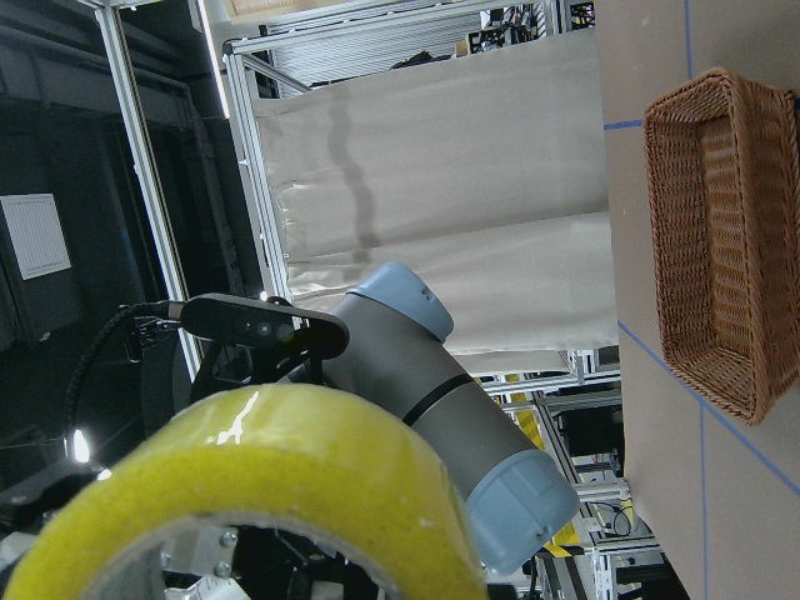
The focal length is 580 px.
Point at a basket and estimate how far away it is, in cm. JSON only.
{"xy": [720, 136], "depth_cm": 65.1}
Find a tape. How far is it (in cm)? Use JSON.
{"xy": [301, 459], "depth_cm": 11.3}
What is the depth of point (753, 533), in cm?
72.0
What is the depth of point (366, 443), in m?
0.124
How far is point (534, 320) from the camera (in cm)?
177.1
